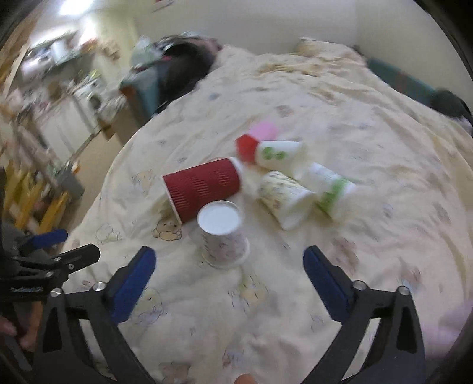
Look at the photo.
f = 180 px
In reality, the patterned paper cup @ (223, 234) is 48 mm wide.
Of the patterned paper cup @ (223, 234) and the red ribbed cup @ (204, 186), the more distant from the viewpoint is the red ribbed cup.
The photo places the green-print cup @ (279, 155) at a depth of 300 mm.
